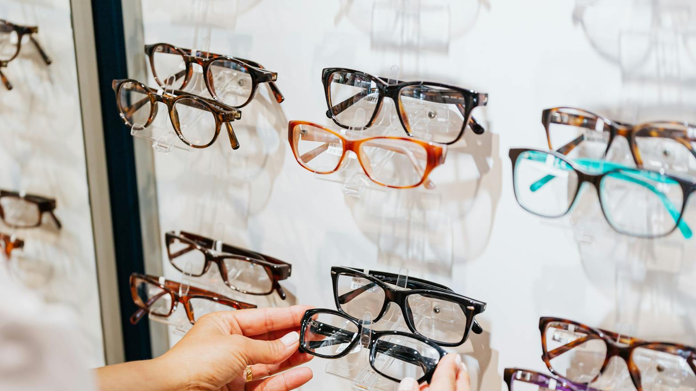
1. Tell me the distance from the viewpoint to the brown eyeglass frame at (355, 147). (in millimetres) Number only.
973
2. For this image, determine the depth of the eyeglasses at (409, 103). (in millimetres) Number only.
946
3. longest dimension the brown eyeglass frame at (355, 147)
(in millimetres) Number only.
128
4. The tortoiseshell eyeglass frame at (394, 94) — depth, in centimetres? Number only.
93.2
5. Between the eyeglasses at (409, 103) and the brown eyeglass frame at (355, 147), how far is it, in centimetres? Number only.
6.1
